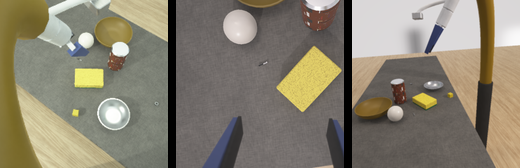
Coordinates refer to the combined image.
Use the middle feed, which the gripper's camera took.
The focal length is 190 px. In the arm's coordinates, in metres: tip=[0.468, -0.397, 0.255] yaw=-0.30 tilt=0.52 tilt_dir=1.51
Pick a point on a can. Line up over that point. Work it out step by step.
Can: at (318, 13)
Going straight down, the gripper lands at: (302, 97)
Error right in the picture ≈ 0.026 m
Error up in the picture ≈ 0.137 m
Picture right, in the arm's axes = (cos(yaw), sin(yaw)) = (cos(-0.30), sin(-0.30)) = (0.955, -0.296)
Picture up, in the arm's axes = (-sin(yaw), cos(yaw)) = (0.296, 0.955)
Move = error right × picture right + error up × picture up = 0.026 × (0.955, -0.296) + 0.137 × (0.296, 0.955) = (0.065, 0.123) m
Target = tip + move = (0.468, -0.397) + (0.065, 0.123) = (0.533, -0.274) m
Distance to move = √(0.065² + 0.123²) = 0.139 m
Lined up before moving (within 0.02 m)? 0.139 ≥ 0.02, so no
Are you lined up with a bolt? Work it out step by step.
Bolt: at (263, 63)
Going straight down, the gripper lands at: (302, 97)
Error right in the picture ≈ -0.087 m
Error up in the picture ≈ 0.067 m
Picture right, in the arm's axes = (cos(yaw), sin(yaw)) = (cos(-0.30), sin(-0.30)) = (0.955, -0.296)
Picture up, in the arm's axes = (-sin(yaw), cos(yaw)) = (0.296, 0.955)
Move = error right × picture right + error up × picture up = -0.087 × (0.955, -0.296) + 0.067 × (0.296, 0.955) = (-0.063, 0.090) m
Target = tip + move = (0.468, -0.397) + (-0.063, 0.090) = (0.405, -0.307) m
Distance to move = √((-0.063)² + 0.090²) = 0.110 m
Lined up (within 0.02 m)? 0.110 ≥ 0.02, so no
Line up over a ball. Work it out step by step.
Ball: at (240, 27)
Going straight down, the gripper lands at: (302, 97)
Error right in the picture ≈ -0.117 m
Error up in the picture ≈ 0.129 m
Picture right, in the arm's axes = (cos(yaw), sin(yaw)) = (cos(-0.30), sin(-0.30)) = (0.955, -0.296)
Picture up, in the arm's axes = (-sin(yaw), cos(yaw)) = (0.296, 0.955)
Move = error right × picture right + error up × picture up = -0.117 × (0.955, -0.296) + 0.129 × (0.296, 0.955) = (-0.074, 0.158) m
Target = tip + move = (0.468, -0.397) + (-0.074, 0.158) = (0.394, -0.239) m
Distance to move = √((-0.074)² + 0.158²) = 0.174 m
Lined up before moving (within 0.02 m)? 0.174 ≥ 0.02, so no
